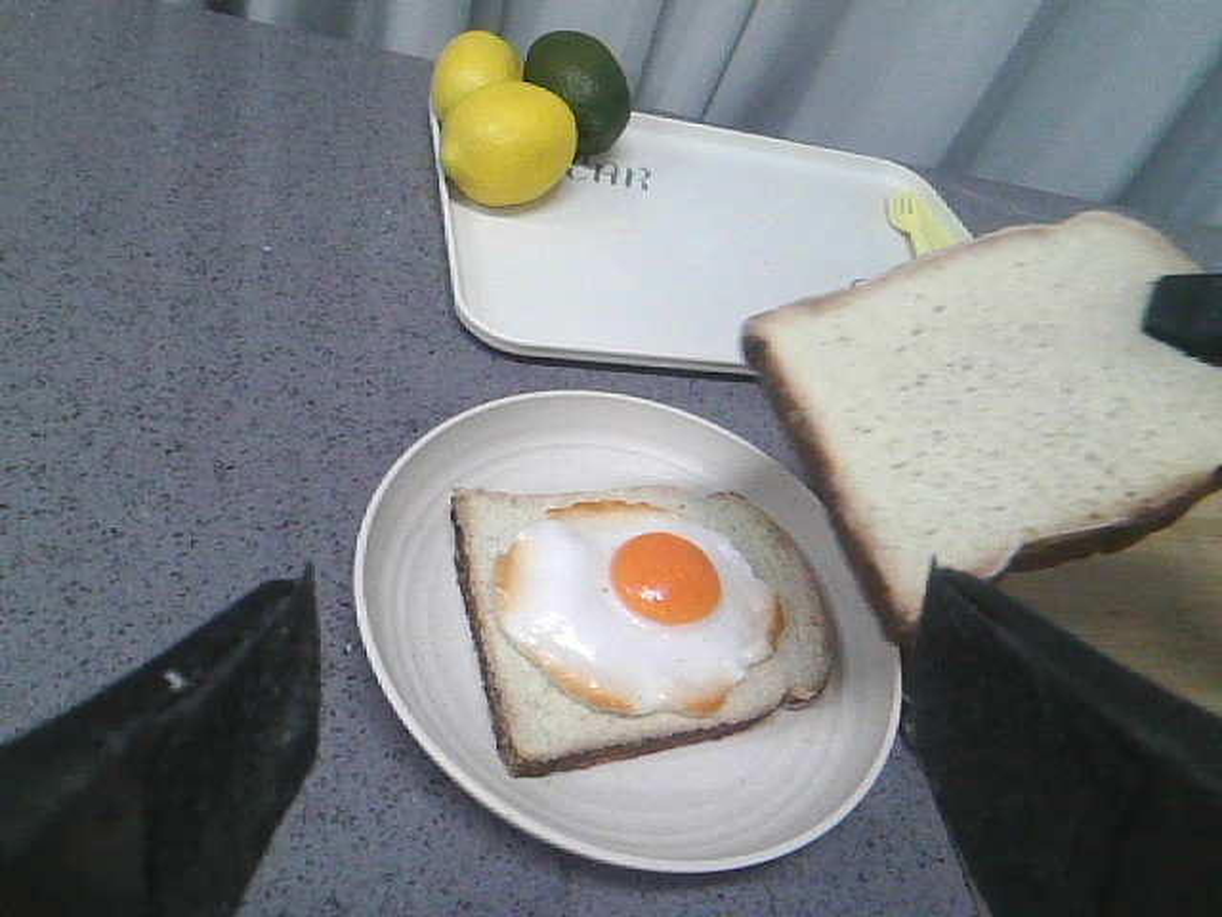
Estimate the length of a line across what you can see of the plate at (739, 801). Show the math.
Physical size ≈ 19.2 cm
Edge pixels: (500, 402), (741, 866)
Size in the image = sqrt((741 - 500)^2 + (866 - 402)^2) = 523 px
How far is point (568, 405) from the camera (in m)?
0.397
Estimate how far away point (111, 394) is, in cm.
36.1
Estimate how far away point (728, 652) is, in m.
0.326
